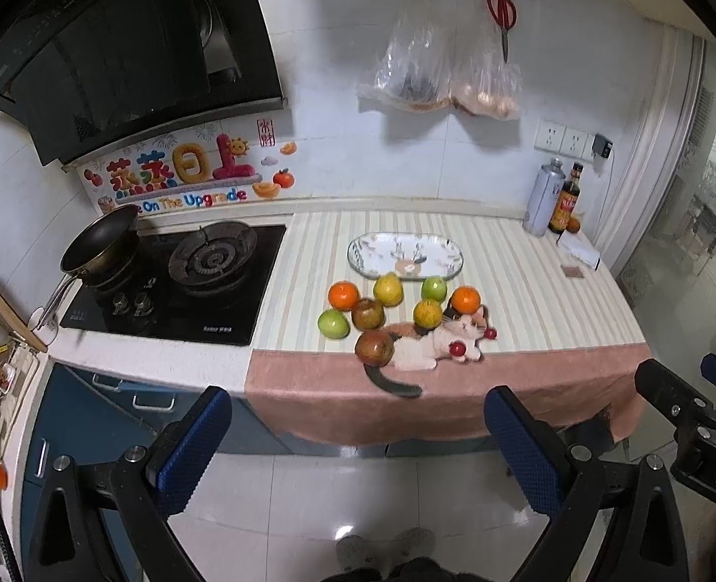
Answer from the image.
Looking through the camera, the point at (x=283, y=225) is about 85 cm away.
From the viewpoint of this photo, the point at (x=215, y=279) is 65 cm away.
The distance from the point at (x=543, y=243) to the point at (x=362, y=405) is 71 cm.
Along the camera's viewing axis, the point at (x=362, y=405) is 53 cm out.
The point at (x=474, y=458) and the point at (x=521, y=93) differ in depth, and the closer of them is the point at (x=521, y=93).
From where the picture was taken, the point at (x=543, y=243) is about 80 cm away.
